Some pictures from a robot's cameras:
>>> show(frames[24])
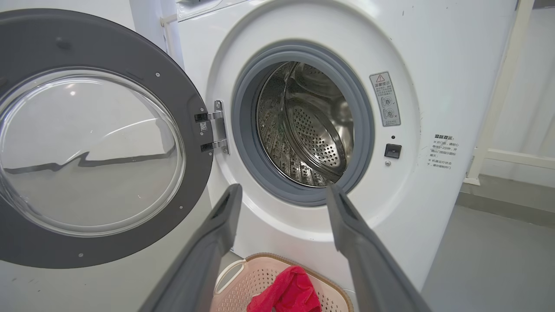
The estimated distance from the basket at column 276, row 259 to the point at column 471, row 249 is 68.1 centimeters.
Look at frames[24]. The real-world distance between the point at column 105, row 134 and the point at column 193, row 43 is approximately 27.3 centimeters.
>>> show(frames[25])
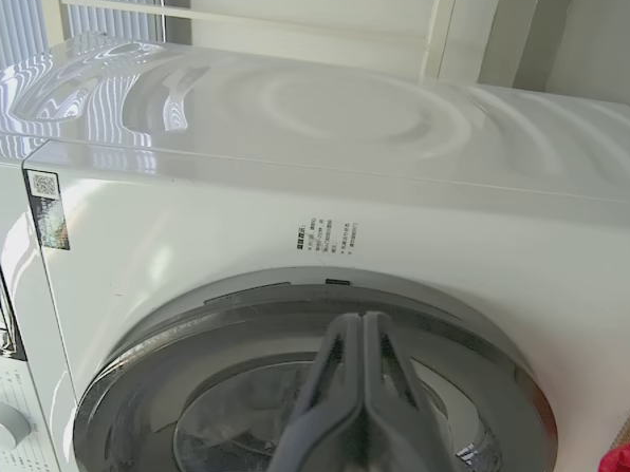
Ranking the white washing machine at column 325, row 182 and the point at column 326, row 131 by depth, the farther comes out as the point at column 326, row 131.
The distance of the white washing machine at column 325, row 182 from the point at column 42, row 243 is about 23.8 centimeters.
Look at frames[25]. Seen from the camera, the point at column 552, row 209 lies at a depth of 39.1 centimeters.
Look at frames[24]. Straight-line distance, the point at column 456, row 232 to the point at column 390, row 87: 77.3 centimeters.
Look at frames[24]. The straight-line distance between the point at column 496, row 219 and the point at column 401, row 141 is 88.0 centimeters.
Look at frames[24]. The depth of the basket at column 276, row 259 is 54.3 centimeters.
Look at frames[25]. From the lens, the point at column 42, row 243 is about 43.1 centimeters away.
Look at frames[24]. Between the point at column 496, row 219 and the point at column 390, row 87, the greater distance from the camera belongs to the point at column 496, row 219.
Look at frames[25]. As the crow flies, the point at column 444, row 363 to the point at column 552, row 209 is 14.8 centimeters.
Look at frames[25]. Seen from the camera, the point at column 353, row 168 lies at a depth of 41.5 centimeters.
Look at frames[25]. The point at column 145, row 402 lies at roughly 46.4 centimeters from the camera.
